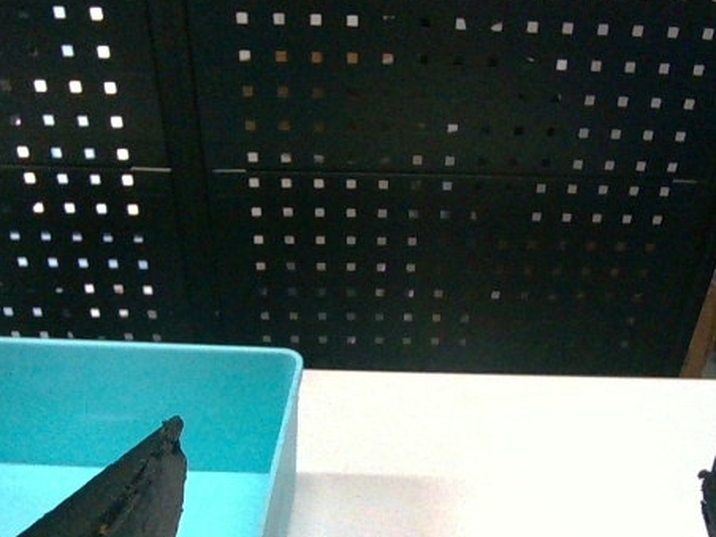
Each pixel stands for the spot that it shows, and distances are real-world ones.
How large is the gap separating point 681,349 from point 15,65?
873 mm

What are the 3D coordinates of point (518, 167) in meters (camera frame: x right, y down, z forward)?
(0.187, -0.118, 0.738)

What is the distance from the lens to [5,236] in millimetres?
786

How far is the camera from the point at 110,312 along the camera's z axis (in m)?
0.83

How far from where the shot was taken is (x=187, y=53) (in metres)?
0.68

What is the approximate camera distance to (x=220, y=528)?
39.4cm

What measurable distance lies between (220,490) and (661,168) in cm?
61.1

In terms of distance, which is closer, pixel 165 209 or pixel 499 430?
pixel 499 430

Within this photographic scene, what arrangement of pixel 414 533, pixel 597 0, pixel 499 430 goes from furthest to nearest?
pixel 597 0 > pixel 499 430 > pixel 414 533

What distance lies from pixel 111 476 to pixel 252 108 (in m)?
0.66

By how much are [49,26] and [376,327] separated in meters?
0.49

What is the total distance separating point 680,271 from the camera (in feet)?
2.61

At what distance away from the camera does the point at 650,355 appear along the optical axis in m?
0.85

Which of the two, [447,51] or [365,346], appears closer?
[447,51]

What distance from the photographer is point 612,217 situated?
30.27 inches

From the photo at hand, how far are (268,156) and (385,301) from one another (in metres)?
0.23

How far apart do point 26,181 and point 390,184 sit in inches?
16.50

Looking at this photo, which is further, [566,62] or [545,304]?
[545,304]

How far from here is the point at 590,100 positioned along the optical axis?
2.305ft

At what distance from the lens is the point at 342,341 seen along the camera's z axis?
84.8cm

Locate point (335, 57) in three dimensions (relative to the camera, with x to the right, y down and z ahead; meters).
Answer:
(-0.023, -0.220, 0.680)

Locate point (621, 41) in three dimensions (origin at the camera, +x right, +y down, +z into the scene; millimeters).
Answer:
(280, -240, 673)

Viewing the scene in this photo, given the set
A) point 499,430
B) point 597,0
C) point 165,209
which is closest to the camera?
point 499,430
